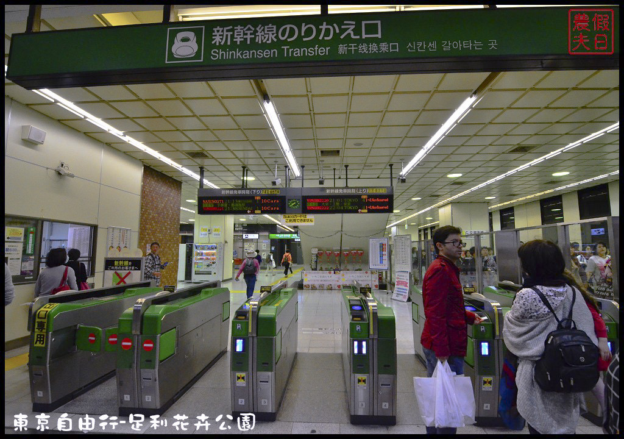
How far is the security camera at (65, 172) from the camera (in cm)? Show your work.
Opposite edges: (54, 169), (74, 177)
Physical size ~ 38.9 cm
Size in pixels = sqrt((74 - 54)**2 + (177 - 169)**2) = 22 px
Focal length ~ 320 px
Depth = focal length * physical size / size in pixels = 320 * 38.9 / 22 = 565.8 cm
